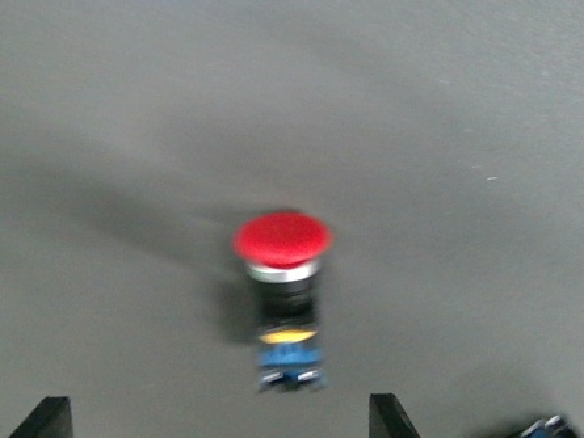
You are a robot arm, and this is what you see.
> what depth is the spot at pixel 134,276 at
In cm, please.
24.2 centimeters.
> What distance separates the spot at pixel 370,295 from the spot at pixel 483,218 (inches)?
2.5 inches.
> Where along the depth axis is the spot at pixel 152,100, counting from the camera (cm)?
20.7 centimeters.
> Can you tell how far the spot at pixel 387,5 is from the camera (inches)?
7.7 inches.
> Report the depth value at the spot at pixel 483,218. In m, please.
0.234 meters.
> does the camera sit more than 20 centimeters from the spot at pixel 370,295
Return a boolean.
True
